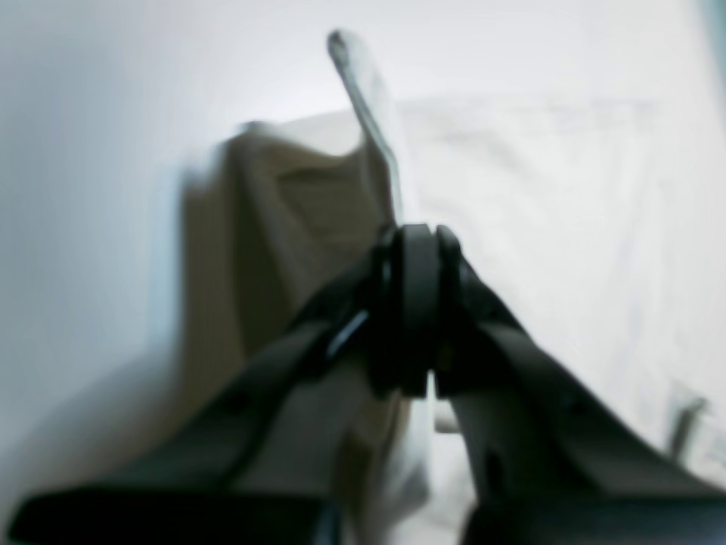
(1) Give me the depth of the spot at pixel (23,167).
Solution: Maybe 15 cm.
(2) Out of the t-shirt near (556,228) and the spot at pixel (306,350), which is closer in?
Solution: That's the spot at pixel (306,350).
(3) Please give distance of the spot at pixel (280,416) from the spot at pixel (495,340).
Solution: ~4 cm
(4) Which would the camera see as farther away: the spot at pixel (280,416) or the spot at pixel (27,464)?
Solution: It would be the spot at pixel (27,464).
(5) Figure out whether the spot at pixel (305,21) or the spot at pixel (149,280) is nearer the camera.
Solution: Pretty sure it's the spot at pixel (149,280).
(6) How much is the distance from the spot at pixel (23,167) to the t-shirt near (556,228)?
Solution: Roughly 28 cm in a straight line.
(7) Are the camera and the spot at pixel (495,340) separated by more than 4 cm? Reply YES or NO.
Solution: YES
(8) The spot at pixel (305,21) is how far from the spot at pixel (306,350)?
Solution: Looks like 19 cm.
